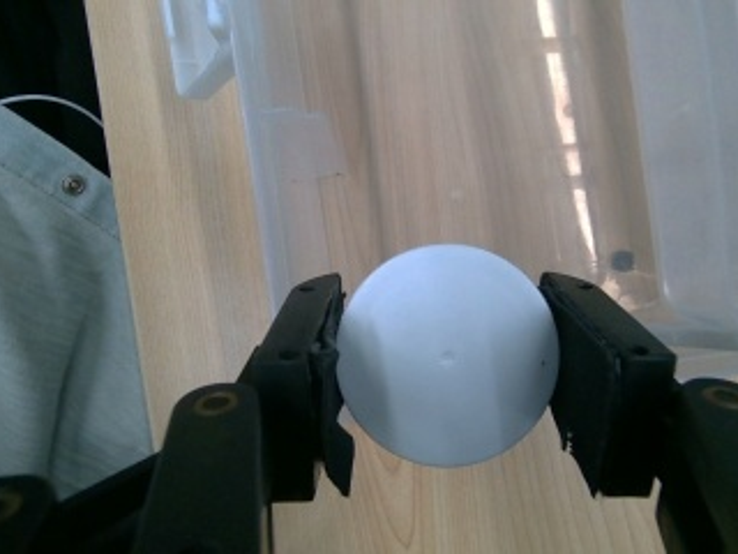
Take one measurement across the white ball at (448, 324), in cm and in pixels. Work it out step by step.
Physical span ~ 3.9 cm
Endpoints: (448, 245), (448, 467)
Span in the image = 467 - 245 = 222 px
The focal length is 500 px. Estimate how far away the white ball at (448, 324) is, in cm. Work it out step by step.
Depth = focal length * physical span / span in the image = 500 * 3.9 / 222 = 8.8 cm
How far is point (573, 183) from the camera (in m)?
0.252
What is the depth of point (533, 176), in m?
0.252
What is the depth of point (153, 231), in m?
0.248
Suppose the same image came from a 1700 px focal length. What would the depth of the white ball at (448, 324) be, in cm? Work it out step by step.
Depth = focal length * physical span / span in the image = 1700 * 3.9 / 222 = 29.9 cm
